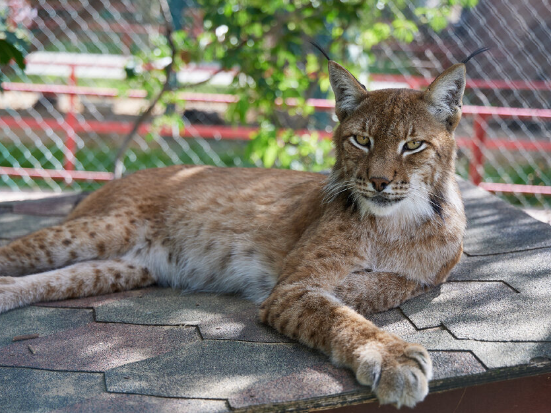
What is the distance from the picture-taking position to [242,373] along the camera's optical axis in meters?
2.46

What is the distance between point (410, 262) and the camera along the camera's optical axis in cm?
308

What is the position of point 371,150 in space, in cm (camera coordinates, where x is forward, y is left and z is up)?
(296, -41, 24)

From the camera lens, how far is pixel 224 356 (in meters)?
2.60

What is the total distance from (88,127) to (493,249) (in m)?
5.14

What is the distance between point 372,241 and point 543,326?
0.76 m

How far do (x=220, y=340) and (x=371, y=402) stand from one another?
692 mm

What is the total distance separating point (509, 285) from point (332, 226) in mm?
855

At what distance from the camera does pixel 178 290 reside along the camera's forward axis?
3.59m

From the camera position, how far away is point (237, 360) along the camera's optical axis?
8.41 ft

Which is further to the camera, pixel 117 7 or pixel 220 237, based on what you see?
pixel 117 7

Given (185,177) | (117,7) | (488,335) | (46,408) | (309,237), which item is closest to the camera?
(46,408)

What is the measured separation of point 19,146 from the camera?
937 centimetres

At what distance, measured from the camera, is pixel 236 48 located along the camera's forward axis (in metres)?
5.80

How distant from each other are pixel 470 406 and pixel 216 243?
5.33 feet

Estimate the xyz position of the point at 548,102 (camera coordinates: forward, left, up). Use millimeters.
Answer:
(10178, -3905, 1488)

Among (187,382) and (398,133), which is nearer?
(187,382)

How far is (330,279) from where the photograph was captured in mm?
2979

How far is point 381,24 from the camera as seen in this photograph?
632 centimetres

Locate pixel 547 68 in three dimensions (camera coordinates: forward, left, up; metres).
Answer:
(10.79, -4.12, 2.09)

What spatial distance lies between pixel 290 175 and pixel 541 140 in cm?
671

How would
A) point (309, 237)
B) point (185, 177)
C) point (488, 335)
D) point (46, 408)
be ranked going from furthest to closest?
1. point (185, 177)
2. point (309, 237)
3. point (488, 335)
4. point (46, 408)

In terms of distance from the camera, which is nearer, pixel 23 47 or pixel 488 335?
pixel 488 335
